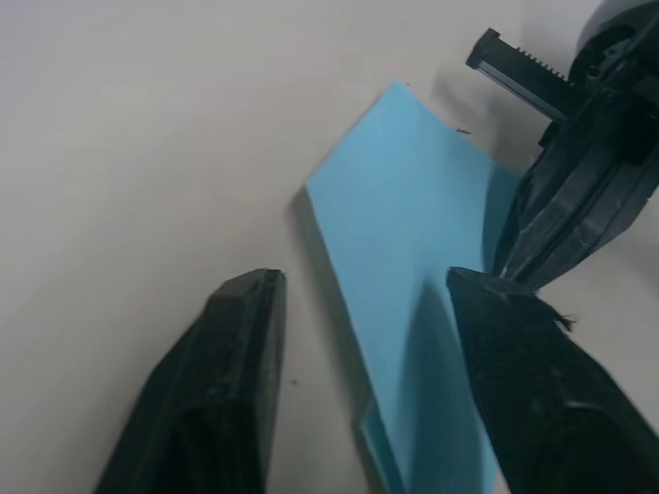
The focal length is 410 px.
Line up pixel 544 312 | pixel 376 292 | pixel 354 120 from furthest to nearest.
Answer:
1. pixel 354 120
2. pixel 376 292
3. pixel 544 312

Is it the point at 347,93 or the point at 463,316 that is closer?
the point at 463,316

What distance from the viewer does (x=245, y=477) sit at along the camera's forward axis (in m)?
0.059

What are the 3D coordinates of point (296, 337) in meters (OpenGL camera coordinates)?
(-0.008, -0.023, -0.101)

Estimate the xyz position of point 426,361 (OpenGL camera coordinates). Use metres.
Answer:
(0.024, -0.029, -0.101)

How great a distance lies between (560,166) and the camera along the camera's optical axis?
116 mm

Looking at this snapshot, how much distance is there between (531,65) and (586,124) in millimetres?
48

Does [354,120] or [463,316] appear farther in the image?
[354,120]

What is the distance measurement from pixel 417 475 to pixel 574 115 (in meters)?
0.114

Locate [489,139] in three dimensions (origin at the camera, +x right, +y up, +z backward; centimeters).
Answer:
(6.8, 4.6, -17.2)

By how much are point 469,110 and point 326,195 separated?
9.5cm

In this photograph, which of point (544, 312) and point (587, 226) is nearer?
point (544, 312)

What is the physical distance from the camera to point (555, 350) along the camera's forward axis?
0.209ft

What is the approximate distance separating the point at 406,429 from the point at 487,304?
36mm

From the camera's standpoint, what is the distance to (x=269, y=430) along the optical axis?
66 mm

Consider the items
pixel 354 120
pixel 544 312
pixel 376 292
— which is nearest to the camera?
pixel 544 312

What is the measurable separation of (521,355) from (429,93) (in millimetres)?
143

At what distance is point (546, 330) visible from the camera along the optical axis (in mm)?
67

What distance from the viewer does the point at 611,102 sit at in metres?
0.115

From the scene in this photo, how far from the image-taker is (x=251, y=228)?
0.391ft

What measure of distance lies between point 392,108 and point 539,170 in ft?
0.206

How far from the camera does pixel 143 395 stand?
62mm

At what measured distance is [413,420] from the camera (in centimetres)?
9.3
